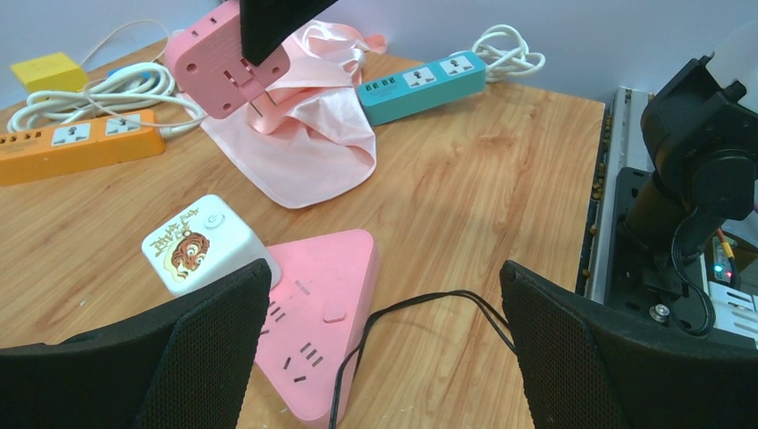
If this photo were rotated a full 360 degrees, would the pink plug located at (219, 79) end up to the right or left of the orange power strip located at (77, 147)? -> Right
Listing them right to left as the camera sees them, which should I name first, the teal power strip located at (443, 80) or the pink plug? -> The teal power strip
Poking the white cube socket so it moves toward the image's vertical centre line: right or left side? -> Left
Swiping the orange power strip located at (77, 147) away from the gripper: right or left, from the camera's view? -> Left
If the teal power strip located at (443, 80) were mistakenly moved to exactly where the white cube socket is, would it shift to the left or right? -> Left
